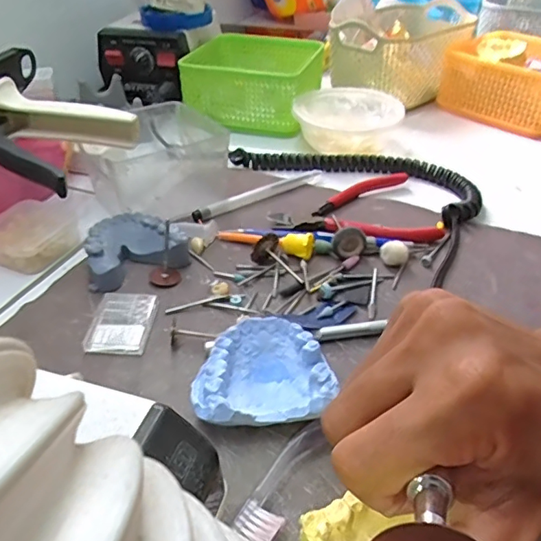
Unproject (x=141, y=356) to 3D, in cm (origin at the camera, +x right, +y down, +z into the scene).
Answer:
(-7.3, 4.9, 29.5)

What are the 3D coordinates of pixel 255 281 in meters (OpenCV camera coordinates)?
(-0.010, 0.007, 0.350)

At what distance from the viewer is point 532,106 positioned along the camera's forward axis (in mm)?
517

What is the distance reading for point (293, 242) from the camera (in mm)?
363

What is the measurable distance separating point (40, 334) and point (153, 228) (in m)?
0.10

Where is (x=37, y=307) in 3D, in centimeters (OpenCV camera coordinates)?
(-14.5, 2.3, 32.5)

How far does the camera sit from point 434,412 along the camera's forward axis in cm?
14.8

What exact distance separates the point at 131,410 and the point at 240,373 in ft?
0.29

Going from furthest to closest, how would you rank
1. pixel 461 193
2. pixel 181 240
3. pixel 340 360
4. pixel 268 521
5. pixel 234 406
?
1. pixel 461 193
2. pixel 181 240
3. pixel 340 360
4. pixel 234 406
5. pixel 268 521

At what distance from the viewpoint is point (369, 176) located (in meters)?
0.48

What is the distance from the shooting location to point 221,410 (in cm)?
24.2

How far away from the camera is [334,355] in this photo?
0.979 ft

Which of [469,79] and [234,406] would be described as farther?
[469,79]

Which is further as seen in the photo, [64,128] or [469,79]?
[469,79]

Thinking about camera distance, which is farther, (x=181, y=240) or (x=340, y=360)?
(x=181, y=240)

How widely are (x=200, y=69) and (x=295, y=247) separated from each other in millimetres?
256

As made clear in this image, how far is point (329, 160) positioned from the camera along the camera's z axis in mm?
471

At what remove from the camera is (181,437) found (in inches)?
7.32

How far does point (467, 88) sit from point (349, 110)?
0.494 feet

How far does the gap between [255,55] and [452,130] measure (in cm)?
24.3

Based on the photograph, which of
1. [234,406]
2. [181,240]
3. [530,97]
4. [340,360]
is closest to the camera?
[234,406]

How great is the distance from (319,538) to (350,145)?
350mm

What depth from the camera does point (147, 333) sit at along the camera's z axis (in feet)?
1.00
